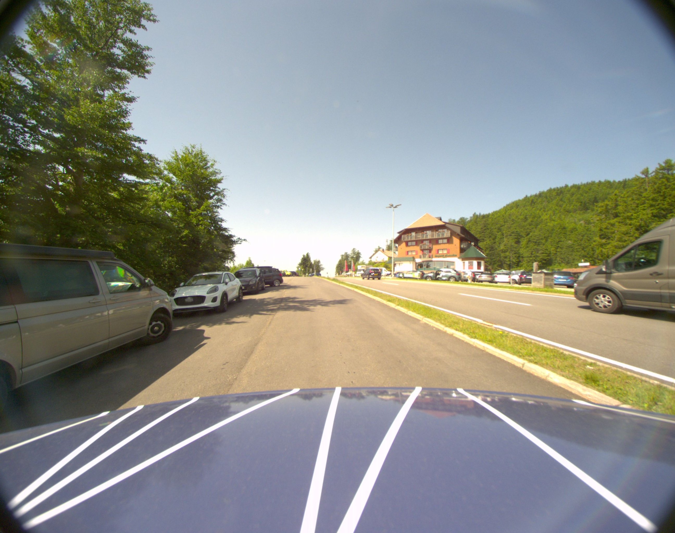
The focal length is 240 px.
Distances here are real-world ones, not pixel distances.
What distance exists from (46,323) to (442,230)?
72.5 metres

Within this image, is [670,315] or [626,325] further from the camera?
[626,325]

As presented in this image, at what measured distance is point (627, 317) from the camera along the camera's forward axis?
623 cm

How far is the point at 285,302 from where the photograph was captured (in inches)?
438

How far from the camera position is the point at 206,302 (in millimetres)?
8056

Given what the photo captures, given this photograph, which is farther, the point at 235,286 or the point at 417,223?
the point at 417,223

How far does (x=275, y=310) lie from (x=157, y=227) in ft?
19.2

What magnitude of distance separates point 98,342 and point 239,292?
24.7 feet

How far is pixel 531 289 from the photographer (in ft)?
43.6

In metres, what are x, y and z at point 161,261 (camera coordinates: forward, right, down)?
(11.77, -8.83, -0.37)

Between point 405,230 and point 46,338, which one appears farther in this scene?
point 405,230

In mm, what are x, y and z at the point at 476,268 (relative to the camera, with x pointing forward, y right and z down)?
(61538, 35701, -250)

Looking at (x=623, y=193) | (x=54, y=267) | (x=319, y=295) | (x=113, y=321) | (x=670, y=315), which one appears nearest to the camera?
(x=54, y=267)

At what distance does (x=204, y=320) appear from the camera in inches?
321

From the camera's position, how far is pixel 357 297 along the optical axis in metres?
12.4

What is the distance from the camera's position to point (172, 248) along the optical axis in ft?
44.9

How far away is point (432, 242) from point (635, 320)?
67.6m

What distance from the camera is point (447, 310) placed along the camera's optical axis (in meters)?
8.34

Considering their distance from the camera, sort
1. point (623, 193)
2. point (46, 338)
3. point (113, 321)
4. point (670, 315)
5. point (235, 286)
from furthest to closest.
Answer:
point (623, 193), point (235, 286), point (670, 315), point (113, 321), point (46, 338)

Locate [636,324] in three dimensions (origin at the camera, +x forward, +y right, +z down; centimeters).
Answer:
(593, 745, 140)

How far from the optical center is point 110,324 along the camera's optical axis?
13.2 ft

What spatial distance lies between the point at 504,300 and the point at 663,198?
56983 millimetres

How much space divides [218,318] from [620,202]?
7434cm
